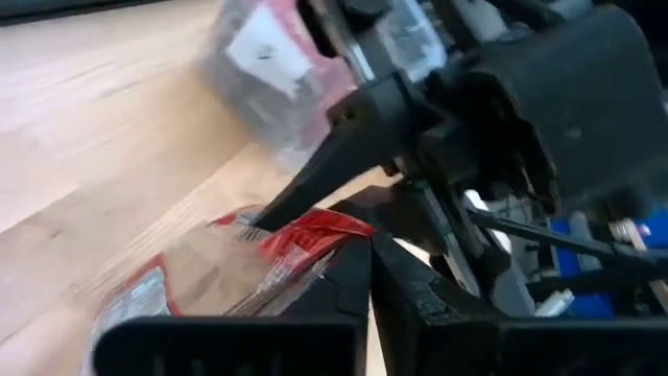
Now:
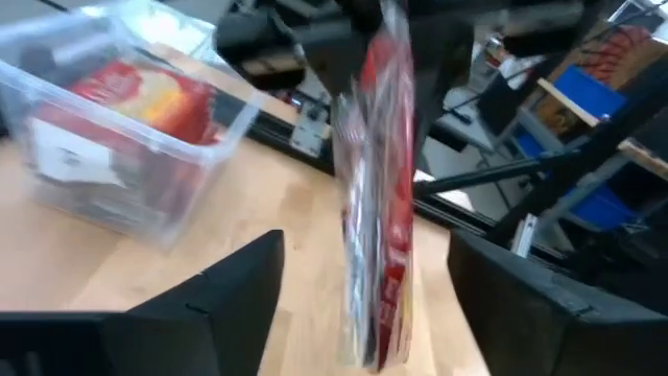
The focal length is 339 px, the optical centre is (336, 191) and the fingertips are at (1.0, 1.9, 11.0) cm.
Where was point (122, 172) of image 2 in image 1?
[305, 90]
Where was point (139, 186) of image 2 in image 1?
[304, 107]
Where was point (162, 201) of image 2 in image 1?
[314, 130]
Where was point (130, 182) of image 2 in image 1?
[303, 100]
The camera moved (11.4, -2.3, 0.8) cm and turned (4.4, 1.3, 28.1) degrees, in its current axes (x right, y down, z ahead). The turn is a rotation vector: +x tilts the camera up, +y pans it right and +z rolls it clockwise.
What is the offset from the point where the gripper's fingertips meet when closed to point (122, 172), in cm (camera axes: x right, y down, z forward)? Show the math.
Same point in image 1: (305, 90)
Lens distortion: small
Corrected for the turn = (305, 90) rotated by (-4.4, -1.3, -28.1) degrees = (261, 144)
Disparity in x = 261 - 122 = 139 px
Pixels from centre = 261 - 336 = -75 px
Depth = (focal length * move right - pixels from centre * move ahead) / disparity = (339 * 11.4 - (-75) * 0.8) / 139 = (3864.6 - (-60)) / 139 = 3924.6 / 139 = 28.2 cm
Right of the camera ≈ -18.0 cm
Down from the camera ≈ -1.5 cm
From the fingertips = (right, down, depth) - fingertips = (-18.0, -1.5, 28.2) - (1.0, 1.9, 11.0) = (-19.0, -3.4, 17.2) cm
Is that point where the fingertips would close? no
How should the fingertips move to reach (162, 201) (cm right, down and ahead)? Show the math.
Same point in image 1: (314, 130)
Lens distortion: small
Corrected for the turn = (314, 130) rotated by (-4.4, -1.3, -28.1) degrees = (287, 175)
Disparity in x = 287 - 162 = 125 px
Pixels from centre = 287 - 336 = -49 px
Depth = (focal length * move right - pixels from centre * move ahead) / disparity = (339 * 11.4 - (-49) * 0.8) / 125 = (3864.6 - (-39.2)) / 125 = 3903.8 / 125 = 31.2 cm
Right of the camera ≈ -16.2 cm
Down from the camera ≈ 0.9 cm
From the fingertips = (right, down, depth) - fingertips = (-16.2, 0.9, 31.2) - (1.0, 1.9, 11.0) = (-17.2, -1.0, 20.2) cm
Is that point where the fingertips would close? no
